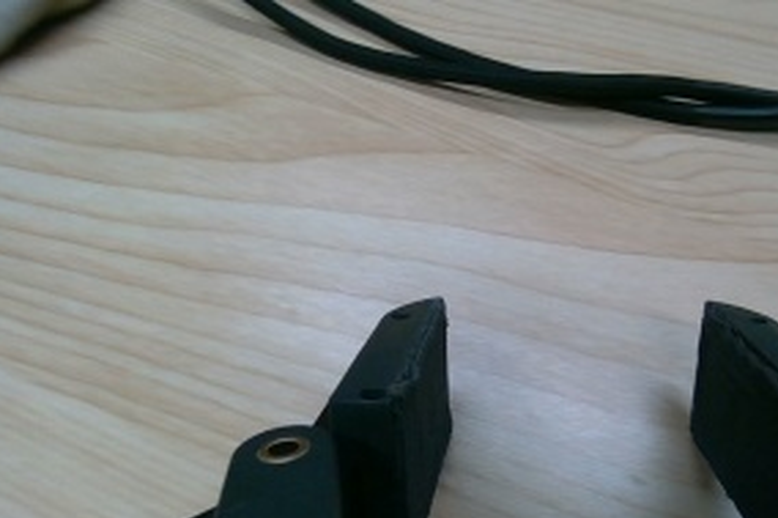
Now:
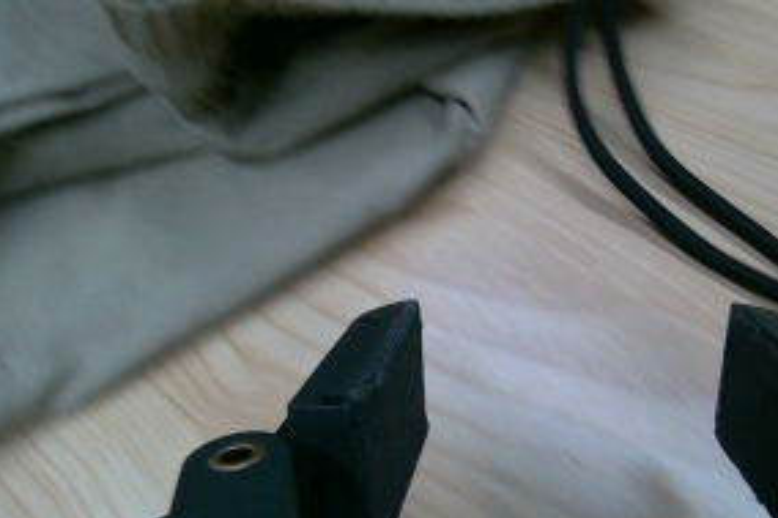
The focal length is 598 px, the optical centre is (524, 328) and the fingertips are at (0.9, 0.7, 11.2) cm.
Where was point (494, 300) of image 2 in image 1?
[120, 110]
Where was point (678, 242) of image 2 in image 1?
[306, 42]
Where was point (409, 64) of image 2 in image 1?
out of view
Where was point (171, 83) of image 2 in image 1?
out of view
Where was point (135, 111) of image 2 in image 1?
out of view
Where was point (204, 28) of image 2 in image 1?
out of view
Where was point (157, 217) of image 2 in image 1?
out of view
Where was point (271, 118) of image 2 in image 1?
out of view
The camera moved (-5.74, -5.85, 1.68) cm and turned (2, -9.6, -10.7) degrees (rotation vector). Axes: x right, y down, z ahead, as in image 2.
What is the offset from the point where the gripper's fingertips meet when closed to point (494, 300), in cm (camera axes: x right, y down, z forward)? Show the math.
In image 1: (120, 110)
Lens distortion: small
Without the rotation = (120, 110) rotated by (-2, 9.6, 10.7) degrees = (295, 95)
Disparity in y = 95 − 300 = -205 px
Pixels from centre = 95 − 328 = -233 px
Depth = (focal length × move down − pixels from centre × move ahead) ÷ disparity = (598 × (-5.85) − (-233) × 1.68) ÷ (-205) = (-3498.3 − (-391.44)) ÷ (-205) = -3106.86 ÷ (-205) = 15.2 cm
Right of the camera = (x − centre x) × depth ÷ focal length = (494 − 524) × 15.2 ÷ 598 = -0.8 cm
Down from the camera = (y − centre y) × depth ÷ focal length = (300 − 328) × 15.2 ÷ 598 = -0.7 cm
Offset = (right, down, depth) − fingertips = (-0.8, -0.7, 15.2) − (0.9, 0.7, 11.2) = (-1.7, -1.4, 4.0) cm
If I closed now, would that point be between the fingertips? no
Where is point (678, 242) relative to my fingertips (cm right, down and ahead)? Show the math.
In image 1: (306, 42)
Lens distortion: small
Without the rotation = (306, 42) rotated by (-2, 9.6, 10.7) degrees = (467, 53)
Disparity in x = 467 − 678 = -211 px
Pixels from centre = 467 − 524 = -57 px
Depth = (focal length × move right − pixels from centre × move ahead) ÷ disparity = (598 × (-5.74) − (-57) × 1.68) ÷ (-211) = (-3432.52 − (-95.76)) ÷ (-211) = -3336.76 ÷ (-211) = 15.8 cm
Right of the camera = (x − centre x) × depth ÷ focal length = (678 − 524) × 15.8 ÷ 598 = 4.1 cm
Down from the camera = (y − centre y) × depth ÷ focal length = (242 − 328) × 15.8 ÷ 598 = -2.3 cm
Offset = (right, down, depth) − fingertips = (4.1, -2.3, 15.8) − (0.9, 0.7, 11.2) = (3.2, -3.0, 4.6) cm
If I closed now, would that point be between the fingertips? no
